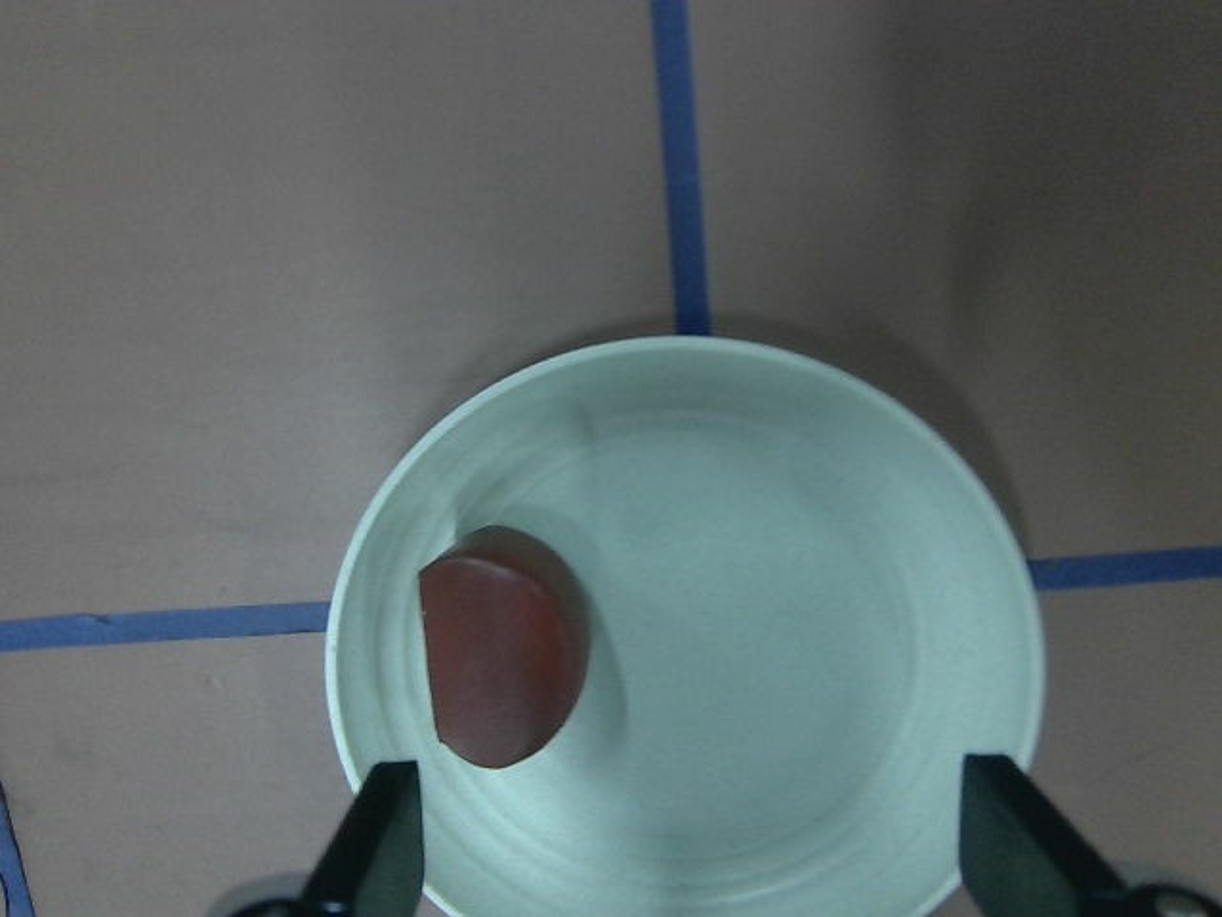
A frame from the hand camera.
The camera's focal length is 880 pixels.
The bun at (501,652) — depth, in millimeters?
The bun at (501,652) has a depth from the camera of 224 mm.

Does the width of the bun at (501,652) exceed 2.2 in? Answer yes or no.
No

